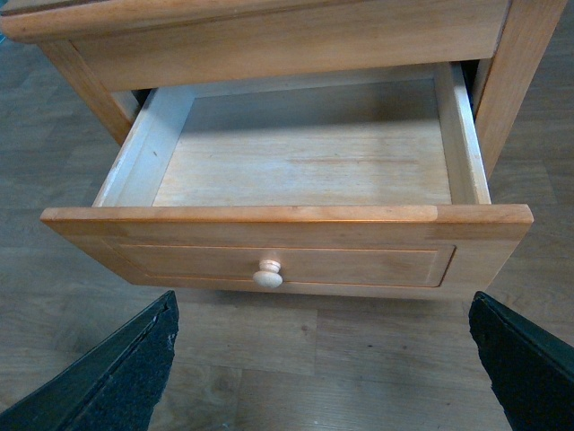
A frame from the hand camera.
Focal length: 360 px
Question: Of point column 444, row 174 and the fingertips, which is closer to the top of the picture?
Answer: point column 444, row 174

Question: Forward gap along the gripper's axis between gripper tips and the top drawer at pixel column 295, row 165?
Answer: 12.3 in

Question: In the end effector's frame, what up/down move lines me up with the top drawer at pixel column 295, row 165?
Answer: down by 3.3 in

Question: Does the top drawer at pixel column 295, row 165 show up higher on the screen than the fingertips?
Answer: yes

